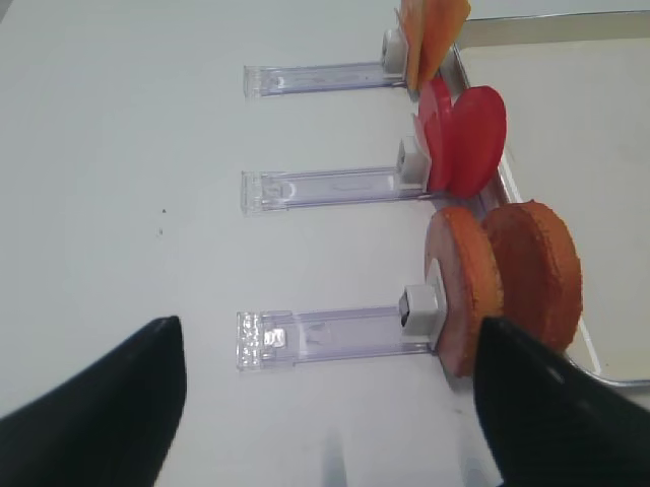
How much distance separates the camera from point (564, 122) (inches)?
Roughly 17.6 inches from the viewpoint.
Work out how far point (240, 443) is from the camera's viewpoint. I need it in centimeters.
Looks like 29.8 centimeters.
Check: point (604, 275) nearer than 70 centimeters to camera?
Yes.
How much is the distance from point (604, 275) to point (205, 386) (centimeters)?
Somewhere around 28.6 centimeters.
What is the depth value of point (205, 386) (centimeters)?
Around 31.9 centimeters.
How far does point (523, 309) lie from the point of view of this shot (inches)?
Point (523, 309) sits about 10.7 inches away.
